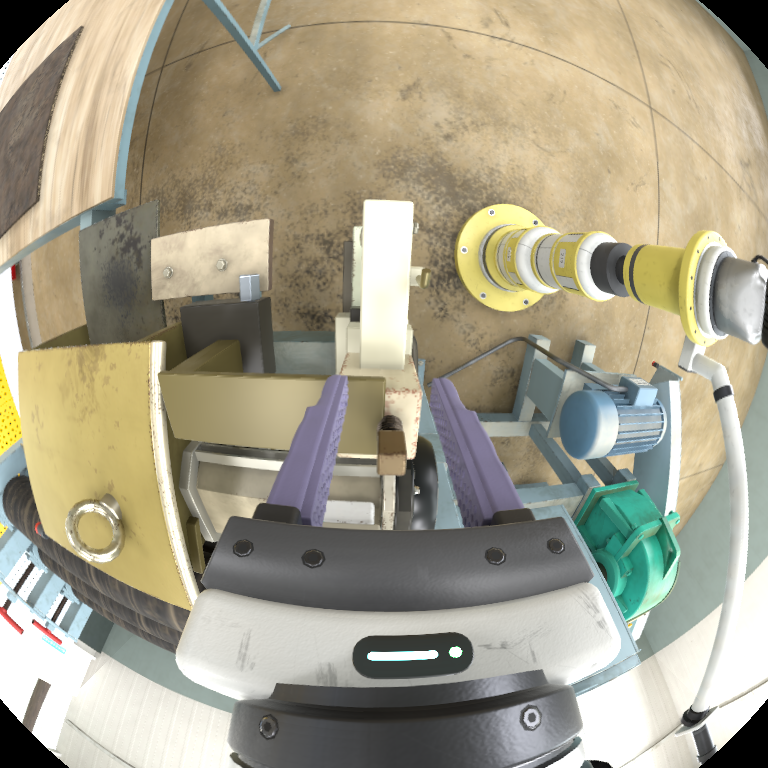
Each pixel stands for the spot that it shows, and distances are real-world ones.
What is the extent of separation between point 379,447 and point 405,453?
0.051 feet

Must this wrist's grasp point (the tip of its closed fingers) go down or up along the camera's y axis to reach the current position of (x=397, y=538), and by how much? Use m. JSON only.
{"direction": "down", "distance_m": 0.029}

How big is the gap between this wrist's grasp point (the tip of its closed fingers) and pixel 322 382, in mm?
49

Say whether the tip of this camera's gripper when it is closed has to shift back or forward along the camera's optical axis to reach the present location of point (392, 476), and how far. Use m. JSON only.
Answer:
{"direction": "forward", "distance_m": 0.115}

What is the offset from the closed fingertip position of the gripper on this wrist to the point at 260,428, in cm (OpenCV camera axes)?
(-9.4, 2.9, 3.8)

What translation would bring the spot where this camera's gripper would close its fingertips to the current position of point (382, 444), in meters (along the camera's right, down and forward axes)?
(-0.004, 0.032, 0.003)

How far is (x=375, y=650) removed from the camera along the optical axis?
1.31 inches

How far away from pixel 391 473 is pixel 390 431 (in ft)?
0.090

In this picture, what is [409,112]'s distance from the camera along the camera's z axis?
2.595ft

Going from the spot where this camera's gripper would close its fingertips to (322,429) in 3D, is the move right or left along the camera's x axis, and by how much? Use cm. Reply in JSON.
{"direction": "left", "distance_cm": 2.7}

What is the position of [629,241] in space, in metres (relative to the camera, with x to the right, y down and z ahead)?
(1.151, -0.668, 0.955)

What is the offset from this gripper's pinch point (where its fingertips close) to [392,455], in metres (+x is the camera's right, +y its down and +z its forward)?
(0.002, 0.037, -0.004)

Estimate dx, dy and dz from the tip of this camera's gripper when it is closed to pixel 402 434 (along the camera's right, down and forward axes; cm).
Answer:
(0.8, 2.8, 1.4)

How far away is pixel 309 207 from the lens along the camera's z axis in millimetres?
949

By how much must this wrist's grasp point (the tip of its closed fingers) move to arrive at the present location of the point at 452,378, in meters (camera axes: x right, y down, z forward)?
(0.284, -0.027, 1.064)

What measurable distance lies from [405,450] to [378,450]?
0.050ft

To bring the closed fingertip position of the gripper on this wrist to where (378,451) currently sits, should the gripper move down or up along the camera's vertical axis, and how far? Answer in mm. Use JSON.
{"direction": "down", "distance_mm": 35}

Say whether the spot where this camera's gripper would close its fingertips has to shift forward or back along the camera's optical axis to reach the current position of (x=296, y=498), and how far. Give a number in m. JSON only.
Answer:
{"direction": "back", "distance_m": 0.090}

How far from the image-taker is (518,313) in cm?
111.8

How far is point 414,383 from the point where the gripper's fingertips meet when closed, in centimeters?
4.4
